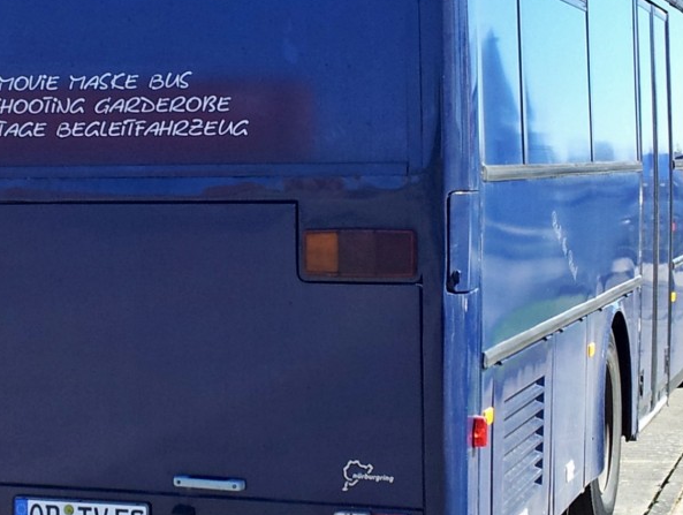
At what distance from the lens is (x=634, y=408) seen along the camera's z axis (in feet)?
26.3

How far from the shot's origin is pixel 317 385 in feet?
16.2

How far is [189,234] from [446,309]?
863mm

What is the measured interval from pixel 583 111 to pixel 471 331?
2.15 meters

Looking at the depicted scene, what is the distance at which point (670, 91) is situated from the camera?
948 centimetres

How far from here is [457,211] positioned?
484 centimetres

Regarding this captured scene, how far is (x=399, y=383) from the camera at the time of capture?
4.87 metres

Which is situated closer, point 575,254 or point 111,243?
point 111,243

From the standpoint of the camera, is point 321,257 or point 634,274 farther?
point 634,274

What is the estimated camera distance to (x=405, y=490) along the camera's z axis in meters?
4.90

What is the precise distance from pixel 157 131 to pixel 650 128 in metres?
4.31

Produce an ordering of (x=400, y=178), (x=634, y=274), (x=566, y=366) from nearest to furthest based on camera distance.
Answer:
(x=400, y=178) → (x=566, y=366) → (x=634, y=274)

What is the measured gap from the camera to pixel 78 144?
5.07 metres

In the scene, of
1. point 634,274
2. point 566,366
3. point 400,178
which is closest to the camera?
point 400,178

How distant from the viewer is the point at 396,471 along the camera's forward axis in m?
4.90

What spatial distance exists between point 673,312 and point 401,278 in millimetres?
5041

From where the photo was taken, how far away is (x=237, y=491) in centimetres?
502

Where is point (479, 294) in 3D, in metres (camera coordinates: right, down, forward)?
(0.44, 0.12, 5.00)

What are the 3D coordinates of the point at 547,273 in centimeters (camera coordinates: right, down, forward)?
(78, 6, 596)

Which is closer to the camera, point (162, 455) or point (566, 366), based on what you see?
point (162, 455)

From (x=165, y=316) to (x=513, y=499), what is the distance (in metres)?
1.43

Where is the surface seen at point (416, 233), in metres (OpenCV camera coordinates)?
(0.23, -0.07, 4.79)

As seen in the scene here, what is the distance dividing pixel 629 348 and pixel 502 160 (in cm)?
284
